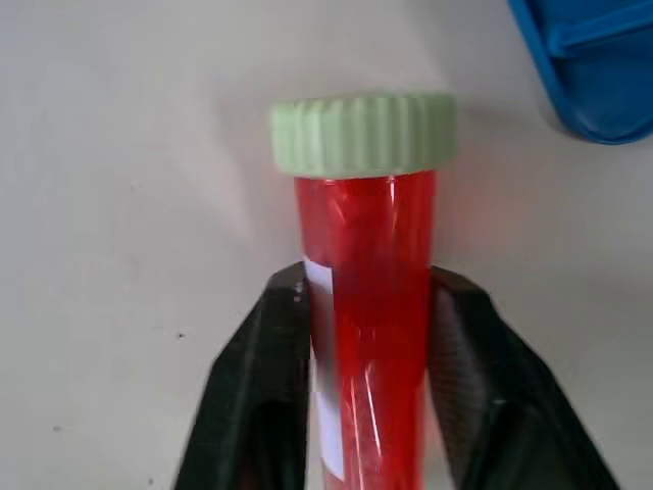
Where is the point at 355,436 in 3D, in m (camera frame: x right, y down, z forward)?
(0.007, 0.046, 0.097)

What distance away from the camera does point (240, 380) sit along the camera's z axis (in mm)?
66

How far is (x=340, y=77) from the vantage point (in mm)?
90

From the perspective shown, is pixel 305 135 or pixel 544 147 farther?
pixel 544 147

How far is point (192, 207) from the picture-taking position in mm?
100

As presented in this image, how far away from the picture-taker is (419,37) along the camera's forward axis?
8.8cm

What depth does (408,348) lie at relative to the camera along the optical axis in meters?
0.088

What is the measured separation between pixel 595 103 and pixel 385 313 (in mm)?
67

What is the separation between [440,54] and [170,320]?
0.095 metres

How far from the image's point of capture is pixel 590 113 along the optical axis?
0.090 m

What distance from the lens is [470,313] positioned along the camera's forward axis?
76mm

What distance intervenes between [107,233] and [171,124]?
0.034m

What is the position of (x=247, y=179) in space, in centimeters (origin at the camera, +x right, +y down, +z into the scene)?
(-1.9, -1.6, 9.7)

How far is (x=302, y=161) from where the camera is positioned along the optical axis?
0.076 meters

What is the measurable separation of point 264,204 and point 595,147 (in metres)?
0.083

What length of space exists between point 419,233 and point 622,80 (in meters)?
0.058

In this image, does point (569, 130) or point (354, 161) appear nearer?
point (354, 161)

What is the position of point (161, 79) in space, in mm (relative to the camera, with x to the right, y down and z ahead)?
(-38, -39, 92)

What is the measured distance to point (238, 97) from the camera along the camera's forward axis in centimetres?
9.3
